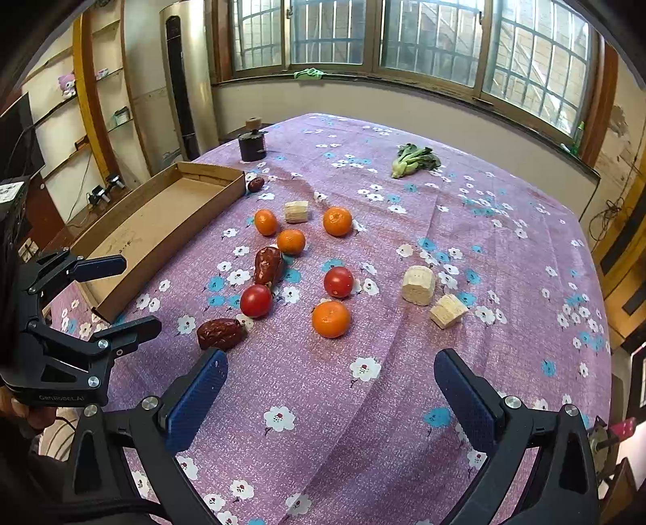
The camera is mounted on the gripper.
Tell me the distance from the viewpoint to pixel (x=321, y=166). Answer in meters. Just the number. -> 0.441
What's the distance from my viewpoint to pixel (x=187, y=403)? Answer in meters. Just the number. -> 0.069
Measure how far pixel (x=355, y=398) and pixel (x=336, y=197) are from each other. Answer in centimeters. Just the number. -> 28.1
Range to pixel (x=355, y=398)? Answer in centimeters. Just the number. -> 18.6
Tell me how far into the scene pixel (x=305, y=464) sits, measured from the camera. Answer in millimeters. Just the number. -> 149
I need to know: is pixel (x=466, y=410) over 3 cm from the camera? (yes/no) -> Yes.
